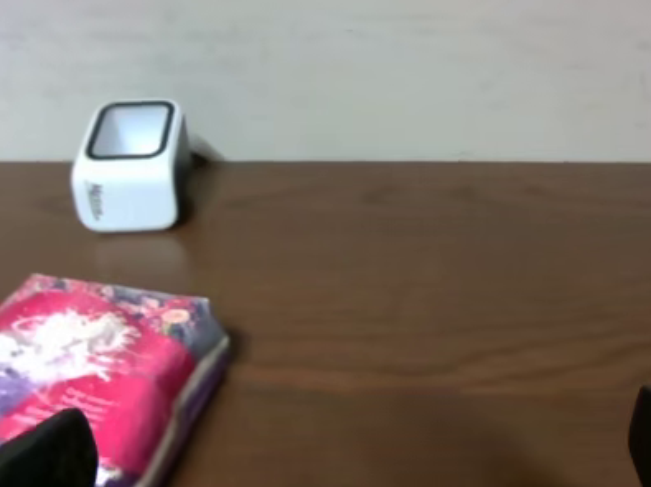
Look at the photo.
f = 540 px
**Question:** Given the white scanner seen at 131,162, is the purple-pink pouch seen at 58,375 down or up from it in the picture?
**Answer:** Down.

**Question:** Left or right: which lateral move takes the gripper away from the white scanner seen at 131,162?
**Answer:** Right.

**Question:** In the direction the gripper is pointing, would moving 60 centimeters leave the fingertips short of the white scanner seen at 131,162? (Y/N)
**Answer:** N.

**Question:** Does the claw lie to the left of the purple-pink pouch seen at 58,375 here? (Y/N)
**Answer:** N.

**Question:** The purple-pink pouch seen at 58,375 is the target. Does the white scanner seen at 131,162 need to go farther from the camera or closer to it to reach it? Answer with one word.
**Answer:** Closer.

